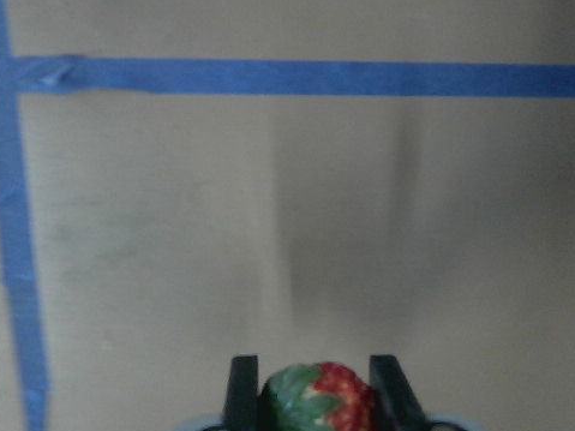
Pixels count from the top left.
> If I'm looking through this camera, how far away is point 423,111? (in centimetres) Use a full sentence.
The estimated depth of point 423,111 from the camera is 17.1 centimetres.
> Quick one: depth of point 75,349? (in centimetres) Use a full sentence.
Point 75,349 appears at a camera distance of 18.3 centimetres.
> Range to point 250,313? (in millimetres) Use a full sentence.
In camera coordinates, point 250,313 has a depth of 186 millimetres.
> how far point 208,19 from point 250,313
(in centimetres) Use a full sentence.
The Euclidean distance from point 208,19 to point 250,313 measures 9.4 centimetres.
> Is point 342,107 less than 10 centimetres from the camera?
No.
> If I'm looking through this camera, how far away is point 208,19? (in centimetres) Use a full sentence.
The distance between the lens and point 208,19 is 15.5 centimetres.
